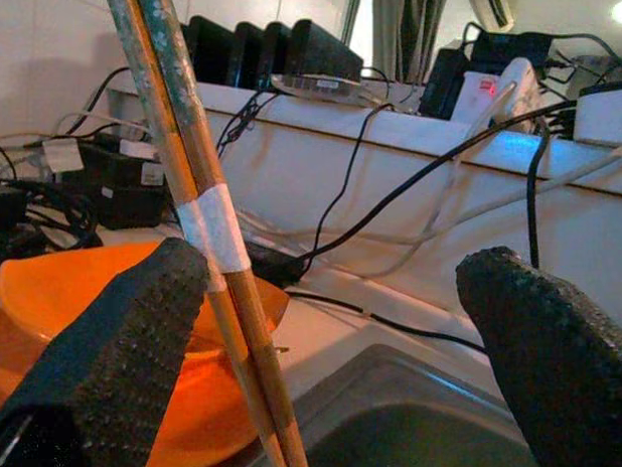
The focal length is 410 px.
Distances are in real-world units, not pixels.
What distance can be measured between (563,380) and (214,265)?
0.078 metres

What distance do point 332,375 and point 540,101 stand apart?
1.192 ft

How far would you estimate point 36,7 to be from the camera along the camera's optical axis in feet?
2.066

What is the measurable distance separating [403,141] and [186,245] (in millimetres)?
387

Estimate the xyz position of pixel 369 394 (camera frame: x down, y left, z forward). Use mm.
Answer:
(137, -50, 348)

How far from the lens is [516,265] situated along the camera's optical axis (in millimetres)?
89

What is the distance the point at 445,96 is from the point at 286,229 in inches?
10.32

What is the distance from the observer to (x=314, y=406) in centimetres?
31.2

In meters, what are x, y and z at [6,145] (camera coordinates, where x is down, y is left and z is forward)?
(-0.143, 0.494, 0.651)

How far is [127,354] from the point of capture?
0.209ft

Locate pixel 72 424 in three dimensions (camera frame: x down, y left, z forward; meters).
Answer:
(0.025, 0.031, 0.053)

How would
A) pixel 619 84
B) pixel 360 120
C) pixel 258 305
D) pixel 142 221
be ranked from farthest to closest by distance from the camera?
1. pixel 142 221
2. pixel 360 120
3. pixel 619 84
4. pixel 258 305

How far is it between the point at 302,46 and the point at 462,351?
1.532 feet

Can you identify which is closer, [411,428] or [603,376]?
[603,376]

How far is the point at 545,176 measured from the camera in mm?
367

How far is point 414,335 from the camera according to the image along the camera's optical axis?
0.461 m

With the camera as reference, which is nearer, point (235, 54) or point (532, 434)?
point (532, 434)

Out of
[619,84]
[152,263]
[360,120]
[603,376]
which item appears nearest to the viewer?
[603,376]

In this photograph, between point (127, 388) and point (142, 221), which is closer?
point (127, 388)

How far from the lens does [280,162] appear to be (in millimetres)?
547

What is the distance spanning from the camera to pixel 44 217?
545 mm

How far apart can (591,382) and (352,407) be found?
0.940 feet

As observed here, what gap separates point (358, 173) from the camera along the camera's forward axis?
479mm
